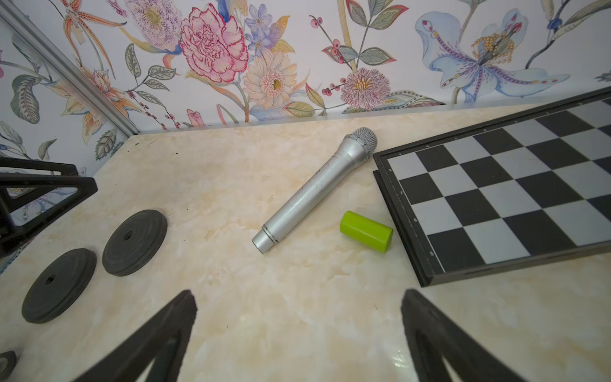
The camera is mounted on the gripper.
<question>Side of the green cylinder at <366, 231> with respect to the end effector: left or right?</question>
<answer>The green cylinder at <366, 231>? right.</answer>
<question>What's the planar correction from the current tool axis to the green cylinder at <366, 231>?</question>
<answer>Go 8.0 cm to the right and 7.4 cm down.</answer>
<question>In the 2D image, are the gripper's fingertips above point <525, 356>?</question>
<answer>Yep.</answer>
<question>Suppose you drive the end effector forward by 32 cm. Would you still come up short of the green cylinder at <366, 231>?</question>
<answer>Nope</answer>
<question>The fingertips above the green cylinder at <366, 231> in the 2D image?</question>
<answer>Nope.</answer>
